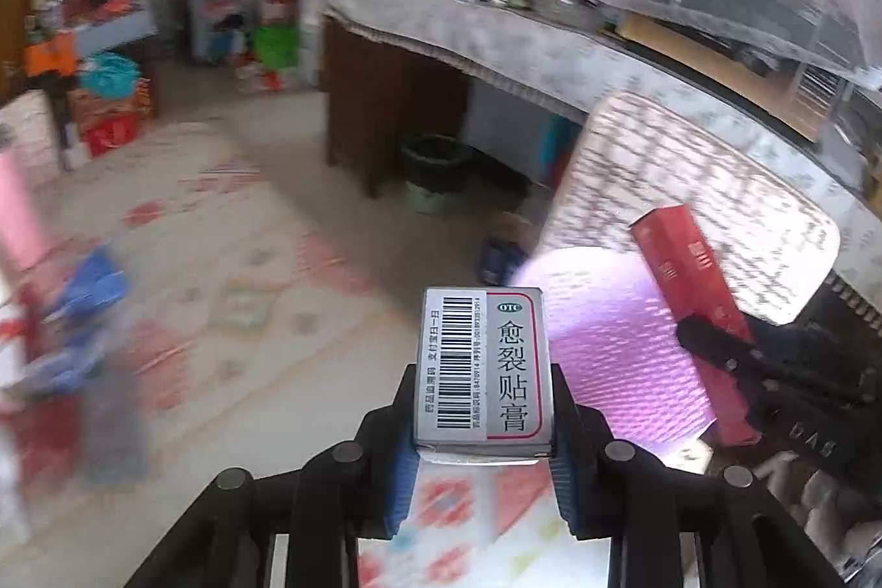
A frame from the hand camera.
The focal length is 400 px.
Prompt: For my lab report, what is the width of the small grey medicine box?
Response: The small grey medicine box measures 3.5 centimetres across.

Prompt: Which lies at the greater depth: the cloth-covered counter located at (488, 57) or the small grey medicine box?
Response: Comparing the small grey medicine box and the cloth-covered counter, the more distant object is the cloth-covered counter.

